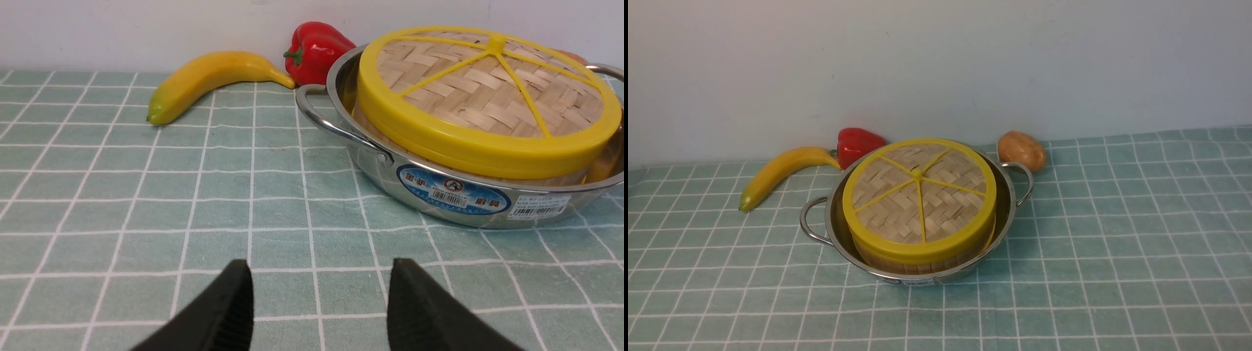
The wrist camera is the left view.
Prompt: If I'm looking through this camera, how far away is pixel (371, 207)? Use metres.
Response: 0.350 m.

Prompt: the woven lid near (487, 92) vs pixel (475, 311), which is further away
Response: The woven lid near (487, 92).

Prompt: The steel pot near (439, 192) to pixel (10, 169), how far? Use metres.
Response: 0.335 m.

Prompt: In this picture, how far from the camera is the steel pot near (439, 192)? Use metres.
Response: 0.303 m.

Prompt: How far from the camera would you say pixel (10, 169) is? Use metres.
Response: 0.355 m.

Prompt: What's the distance from my viewpoint to pixel (600, 179)? Use metres.
Response: 0.324 m.

